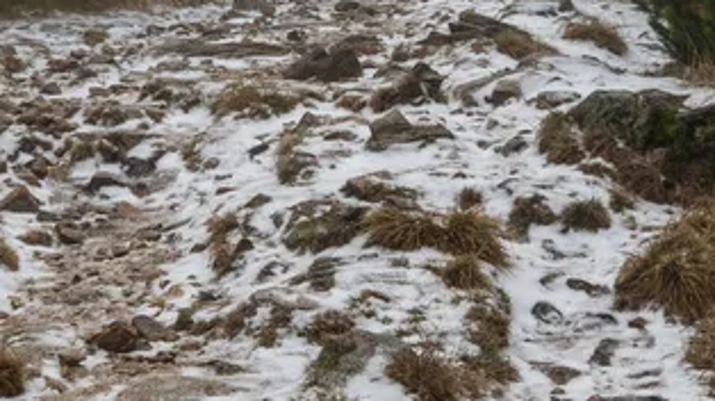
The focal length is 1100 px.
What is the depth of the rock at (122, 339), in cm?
527.0
